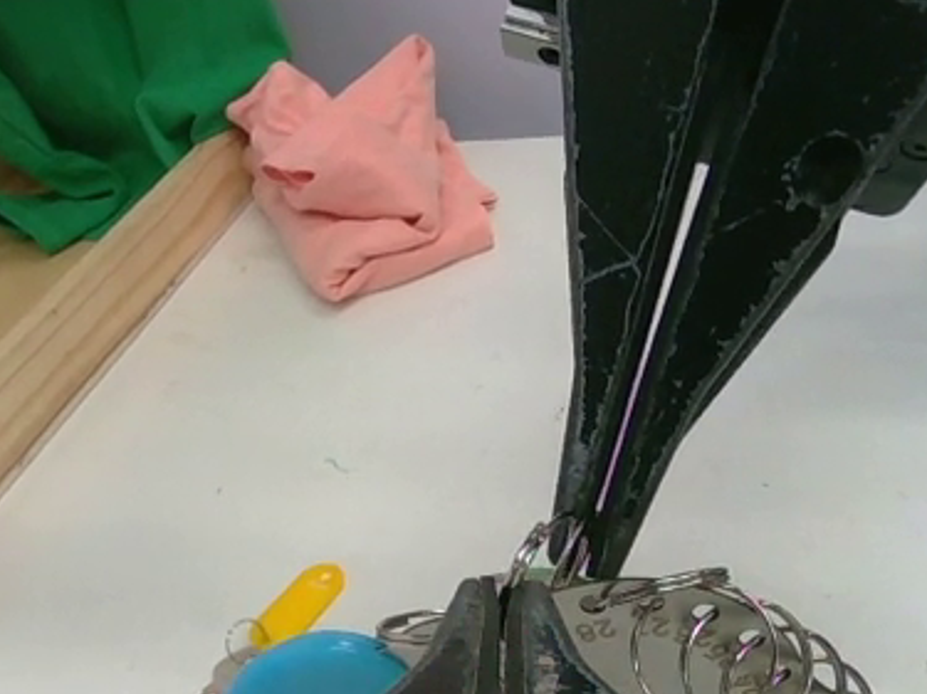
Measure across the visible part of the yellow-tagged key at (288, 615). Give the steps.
True size ≈ 4.7 cm
Edge pixels: (258, 647), (338, 566)
Size in the image = √((338 − 258)² + (647 − 566)²) = 114 px
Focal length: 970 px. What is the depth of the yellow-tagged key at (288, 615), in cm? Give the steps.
Distance from the camera = focal length × true size / size in the image = 970 × 4.7 / 114 = 40.0 cm
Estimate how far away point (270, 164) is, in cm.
59.6
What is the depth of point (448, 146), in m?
0.691
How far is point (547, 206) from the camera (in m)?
0.625
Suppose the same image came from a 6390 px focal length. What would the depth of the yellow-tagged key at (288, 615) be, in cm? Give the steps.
Distance from the camera = focal length × true size / size in the image = 6390 × 4.7 / 114 = 263.4 cm
